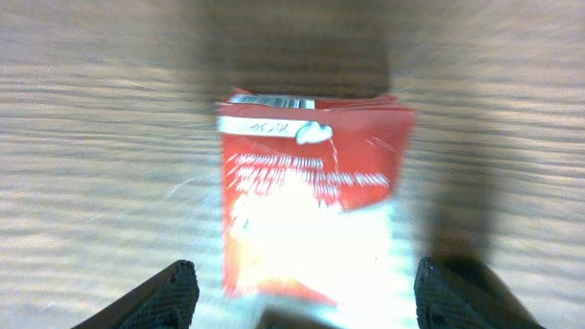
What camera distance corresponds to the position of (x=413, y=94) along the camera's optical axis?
137 mm

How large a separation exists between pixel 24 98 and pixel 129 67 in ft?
0.181

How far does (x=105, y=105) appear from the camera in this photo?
0.477 feet

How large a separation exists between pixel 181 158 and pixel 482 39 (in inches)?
5.75

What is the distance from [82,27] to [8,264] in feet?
0.475

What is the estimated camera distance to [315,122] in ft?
0.338

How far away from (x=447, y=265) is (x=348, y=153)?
106 millimetres

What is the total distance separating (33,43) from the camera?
138 millimetres

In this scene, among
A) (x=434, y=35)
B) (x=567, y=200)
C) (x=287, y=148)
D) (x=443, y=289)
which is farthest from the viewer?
(x=567, y=200)

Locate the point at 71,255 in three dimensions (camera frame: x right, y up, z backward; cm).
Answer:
(-12.6, -5.2, -17.5)

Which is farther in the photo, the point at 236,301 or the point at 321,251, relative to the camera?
the point at 236,301

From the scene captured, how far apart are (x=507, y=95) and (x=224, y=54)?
0.418 feet

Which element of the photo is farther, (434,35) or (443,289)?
(434,35)

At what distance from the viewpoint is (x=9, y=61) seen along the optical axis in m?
0.141

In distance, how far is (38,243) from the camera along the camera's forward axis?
0.568 feet

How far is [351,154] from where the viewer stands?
0.348 feet

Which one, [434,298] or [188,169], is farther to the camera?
[188,169]

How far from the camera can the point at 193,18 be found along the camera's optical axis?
131 millimetres

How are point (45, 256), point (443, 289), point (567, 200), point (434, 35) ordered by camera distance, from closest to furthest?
point (443, 289) < point (434, 35) < point (567, 200) < point (45, 256)

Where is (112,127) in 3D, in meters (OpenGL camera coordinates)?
(-0.087, 0.018, -0.149)

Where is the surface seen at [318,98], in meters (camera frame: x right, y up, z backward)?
(0.012, 0.030, -0.139)

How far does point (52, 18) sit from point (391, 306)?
0.222 m

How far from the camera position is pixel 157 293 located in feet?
0.239
